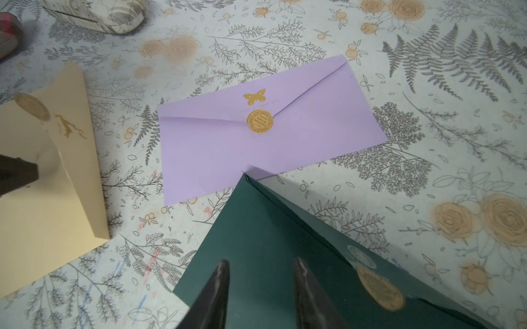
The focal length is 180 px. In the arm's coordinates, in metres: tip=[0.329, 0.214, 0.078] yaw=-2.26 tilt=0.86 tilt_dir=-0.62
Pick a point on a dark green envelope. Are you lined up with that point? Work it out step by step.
Dark green envelope: at (271, 242)
Where the gripper would land, going straight down: (268, 261)
Offset right in the picture ~ 0.003 m
Offset up in the picture ~ 0.014 m
Picture right, in the arm's axes = (cos(yaw), sin(yaw)) = (cos(-2.26), sin(-2.26)) = (-0.636, -0.772)
Picture up, in the arm's axes = (-sin(yaw), cos(yaw)) = (0.772, -0.636)
Move = offset right * picture right + offset up * picture up = 0.003 * (-0.636, -0.772) + 0.014 * (0.772, -0.636) = (0.009, -0.011) m
Target = tip + move = (0.329, 0.214) + (0.009, -0.011) = (0.338, 0.203) m
Length of the move = sqrt(0.009**2 + (-0.011)**2) = 0.014 m
Lined up (within 0.02 m)? 0.014 < 0.02, so yes
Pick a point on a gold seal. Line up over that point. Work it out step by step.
Gold seal: at (380, 291)
Where the gripper would land, going straight down: (268, 261)
Offset right in the picture ~ 0.062 m
Offset up in the picture ~ -0.010 m
Picture right, in the arm's axes = (cos(yaw), sin(yaw)) = (cos(-2.26), sin(-2.26)) = (-0.636, -0.772)
Picture up, in the arm's axes = (-sin(yaw), cos(yaw)) = (0.772, -0.636)
Move = offset right * picture right + offset up * picture up = 0.062 * (-0.636, -0.772) + (-0.010) * (0.772, -0.636) = (-0.047, -0.042) m
Target = tip + move = (0.329, 0.214) + (-0.047, -0.042) = (0.282, 0.172) m
Length of the move = sqrt((-0.047)**2 + (-0.042)**2) = 0.063 m
Lined up before moving (within 0.02 m)? 0.063 >= 0.02, so no
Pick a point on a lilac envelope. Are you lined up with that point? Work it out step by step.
Lilac envelope: at (256, 147)
Where the gripper would land, going straight down: (268, 261)
Offset right in the picture ~ -0.010 m
Offset up in the picture ~ 0.097 m
Picture right, in the arm's axes = (cos(yaw), sin(yaw)) = (cos(-2.26), sin(-2.26)) = (-0.636, -0.772)
Picture up, in the arm's axes = (-sin(yaw), cos(yaw)) = (0.772, -0.636)
Move = offset right * picture right + offset up * picture up = -0.010 * (-0.636, -0.772) + 0.097 * (0.772, -0.636) = (0.081, -0.054) m
Target = tip + move = (0.329, 0.214) + (0.081, -0.054) = (0.410, 0.160) m
Length of the move = sqrt(0.081**2 + (-0.054)**2) = 0.097 m
Lined up (within 0.02 m)? 0.097 >= 0.02, so no
